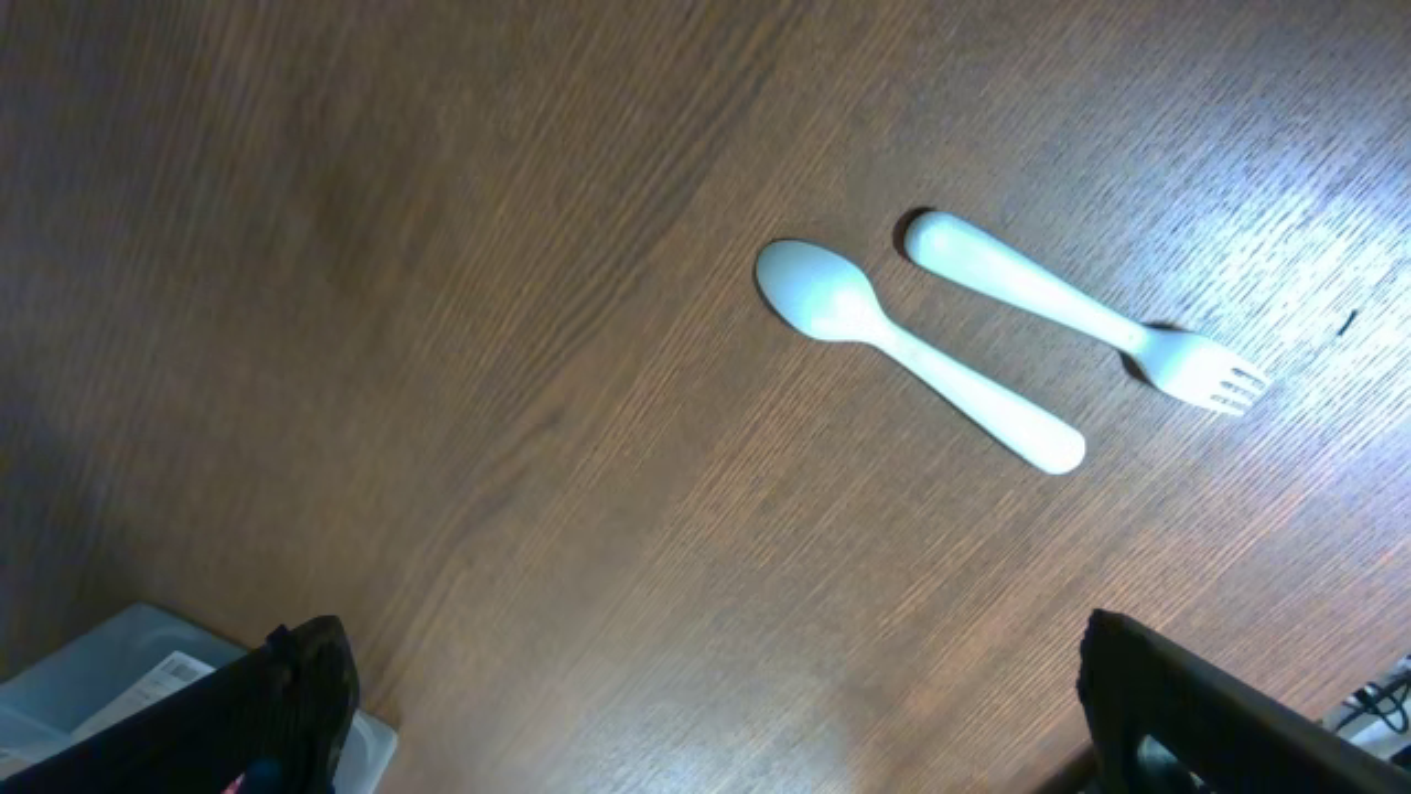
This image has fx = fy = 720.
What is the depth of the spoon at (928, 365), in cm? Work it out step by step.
Real span ≈ 16.0 cm
Endpoints: (760, 253), (1075, 464)
Span in the image = √((1075 - 760)² + (464 - 253)²) = 379 px
Depth = focal length · real span / span in the image = 720 · 16.0 / 379 = 30.4 cm
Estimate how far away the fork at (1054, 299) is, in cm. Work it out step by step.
Real span ≈ 15.8 cm
Endpoints: (908, 226), (1256, 400)
Span in the image = √((1256 - 908)² + (400 - 226)²) = 389 px
Depth = focal length · real span / span in the image = 720 · 15.8 / 389 = 29.2 cm
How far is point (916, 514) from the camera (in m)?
0.32
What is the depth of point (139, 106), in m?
0.30
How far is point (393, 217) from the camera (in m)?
0.30
